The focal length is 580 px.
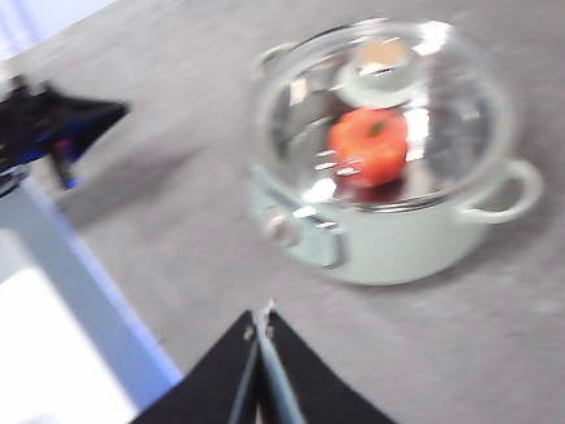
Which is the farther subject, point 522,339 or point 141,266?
point 141,266

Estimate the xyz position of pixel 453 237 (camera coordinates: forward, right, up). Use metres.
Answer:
(0.509, 0.147, -0.022)

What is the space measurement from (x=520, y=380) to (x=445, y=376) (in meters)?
0.062

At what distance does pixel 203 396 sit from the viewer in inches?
3.52

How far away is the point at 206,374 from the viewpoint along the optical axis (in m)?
0.096

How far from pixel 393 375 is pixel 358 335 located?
0.048 m

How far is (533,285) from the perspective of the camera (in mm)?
563

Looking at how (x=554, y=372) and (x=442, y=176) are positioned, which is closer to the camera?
(x=554, y=372)

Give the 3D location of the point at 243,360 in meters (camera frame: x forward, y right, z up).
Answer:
(0.103, -0.007, -0.026)

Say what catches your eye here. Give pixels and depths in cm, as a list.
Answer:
- orange-red pumpkin (369, 146): 55.5 cm
- lid (384, 100): 49.9 cm
- pot (393, 241): 49.2 cm

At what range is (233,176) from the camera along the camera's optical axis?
2.227ft

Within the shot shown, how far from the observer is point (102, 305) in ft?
1.944

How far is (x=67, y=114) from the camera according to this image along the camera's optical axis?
1.811ft

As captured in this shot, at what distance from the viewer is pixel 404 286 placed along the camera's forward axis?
22.61 inches

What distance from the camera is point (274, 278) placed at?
592mm

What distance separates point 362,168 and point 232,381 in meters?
0.478

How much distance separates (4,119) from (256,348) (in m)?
0.484

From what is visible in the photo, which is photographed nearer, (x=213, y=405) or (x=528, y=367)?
(x=213, y=405)
